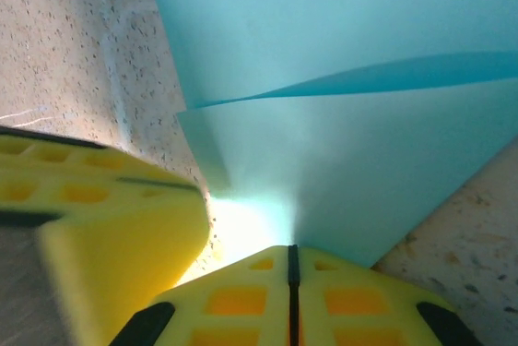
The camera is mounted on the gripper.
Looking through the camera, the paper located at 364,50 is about 6.4 centimeters away.
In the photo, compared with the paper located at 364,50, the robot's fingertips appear lower.
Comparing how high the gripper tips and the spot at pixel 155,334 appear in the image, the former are higher.
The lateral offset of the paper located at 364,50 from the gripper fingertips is 1.2 centimeters to the right.
